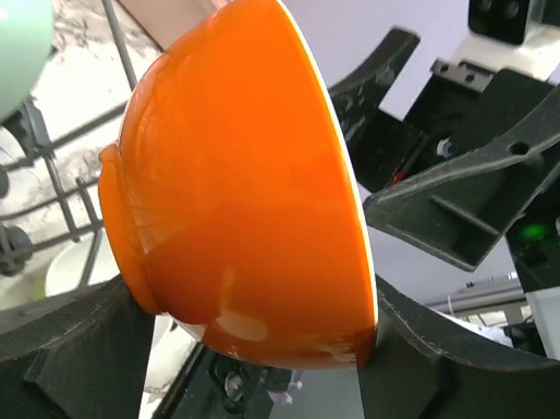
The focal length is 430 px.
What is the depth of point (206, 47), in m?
0.095
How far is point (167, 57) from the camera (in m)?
0.104
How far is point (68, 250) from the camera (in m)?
0.302
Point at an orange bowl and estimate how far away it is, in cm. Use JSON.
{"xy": [233, 216], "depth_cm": 8.9}
